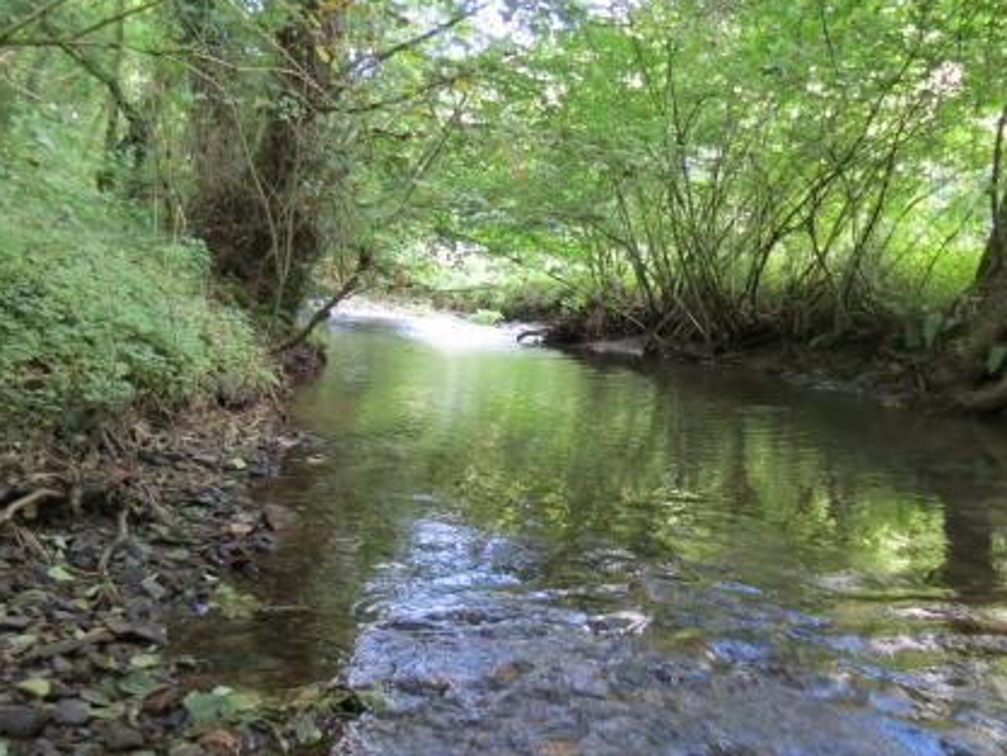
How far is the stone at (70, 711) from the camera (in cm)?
267.8
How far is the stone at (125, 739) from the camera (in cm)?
260.2
